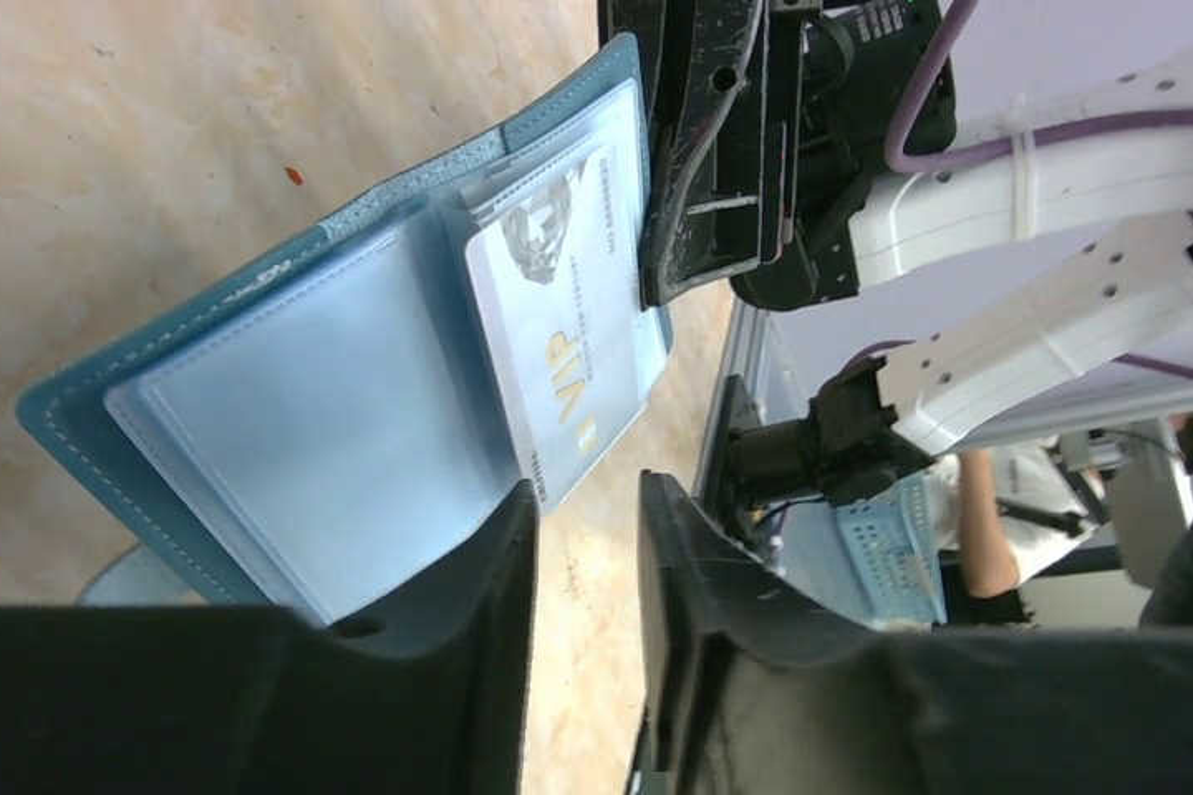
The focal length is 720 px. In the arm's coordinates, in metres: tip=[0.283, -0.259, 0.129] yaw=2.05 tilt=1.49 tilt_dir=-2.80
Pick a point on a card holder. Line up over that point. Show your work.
Card holder: at (65, 418)
Where the gripper would land: (253, 579)
Error right in the picture ≈ -0.081 m
Error up in the picture ≈ -0.009 m, after correcting for the viewing angle (in raw pixels, the point is above the landing spot)
Picture right, in the arm's axes = (cos(yaw), sin(yaw)) = (cos(2.05), sin(2.05)) = (-0.461, 0.887)
Picture up, in the arm's axes = (-sin(yaw), cos(yaw)) = (-0.887, -0.461)
Move = error right * picture right + error up * picture up = -0.081 * (-0.461, 0.887) + (-0.009) * (-0.887, -0.461) = (0.045, -0.068) m
Target = tip + move = (0.283, -0.259) + (0.045, -0.068) = (0.328, -0.327) m
Length of the move = sqrt(0.045^2 + (-0.068)^2) = 0.082 m
Lined up already (within 0.02 m)? 0.082 >= 0.02, so no
